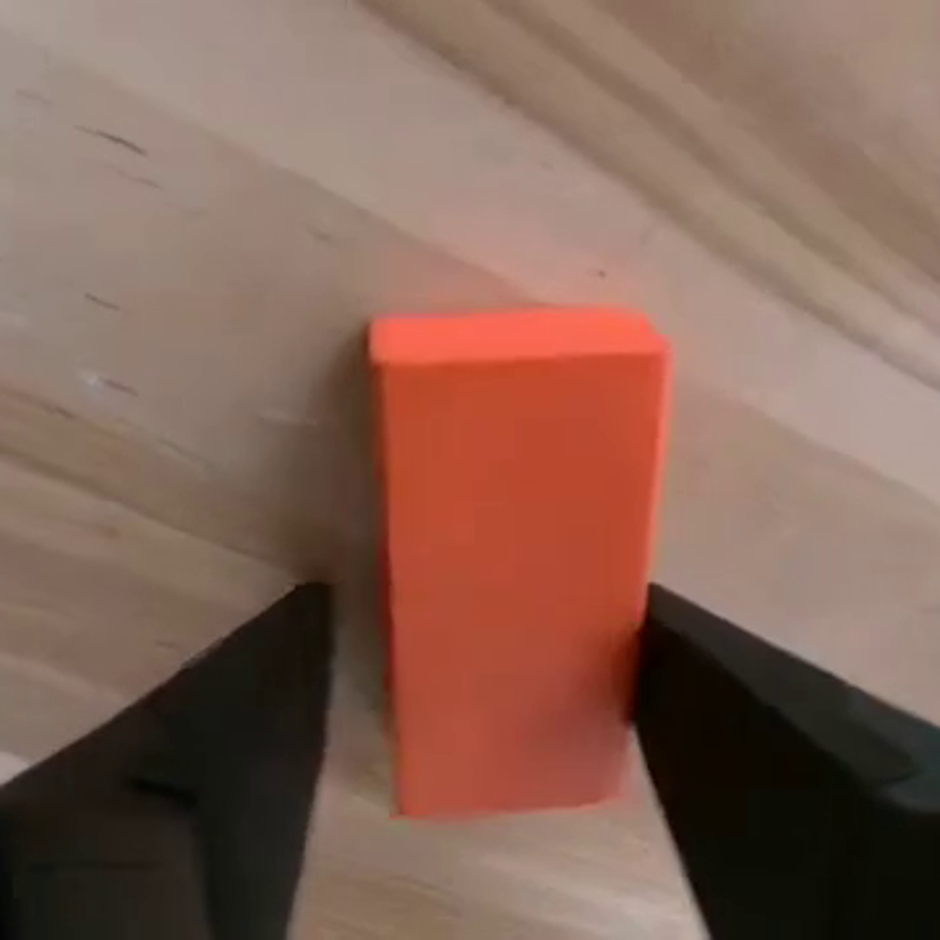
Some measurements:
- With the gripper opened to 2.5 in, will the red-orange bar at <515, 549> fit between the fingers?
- Yes
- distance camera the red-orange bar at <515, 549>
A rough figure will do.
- 3 in
